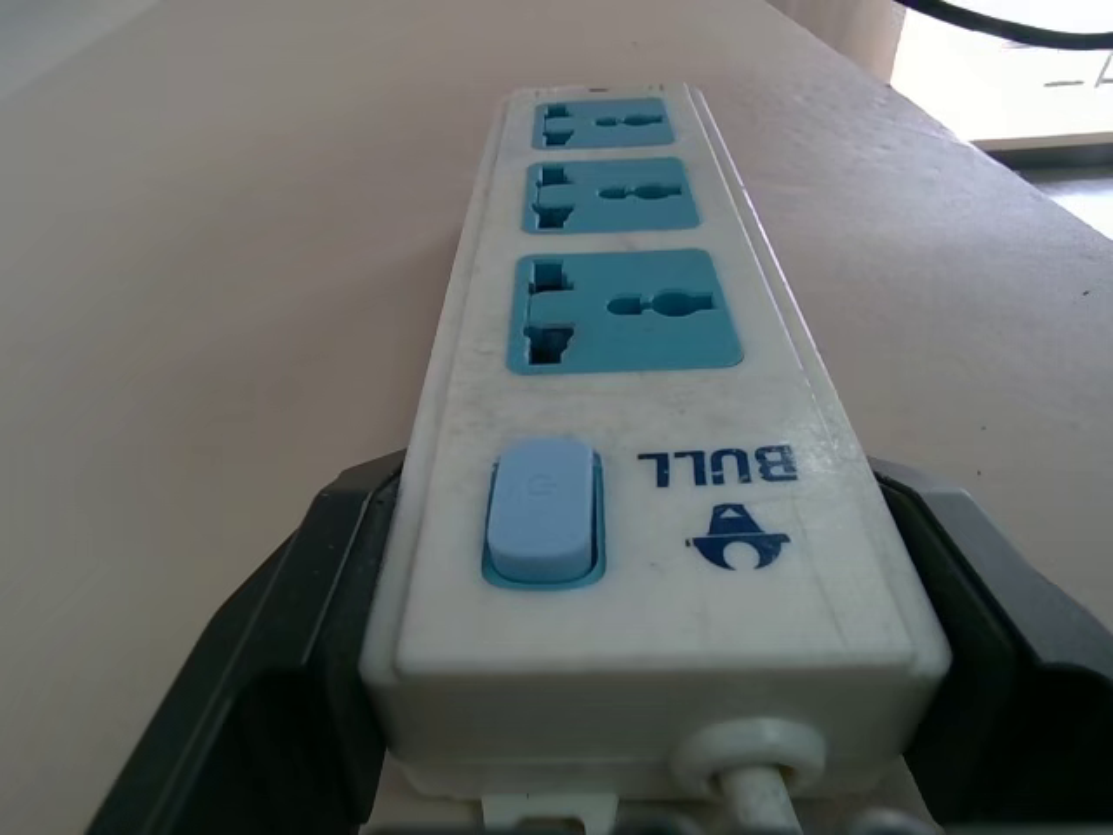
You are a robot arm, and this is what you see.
> Do you know how wide the pale blue switch located at (543, 508) is?
1.1 centimetres
> What is the distance between the camera and the pale blue switch located at (543, 508)?
7.1 centimetres
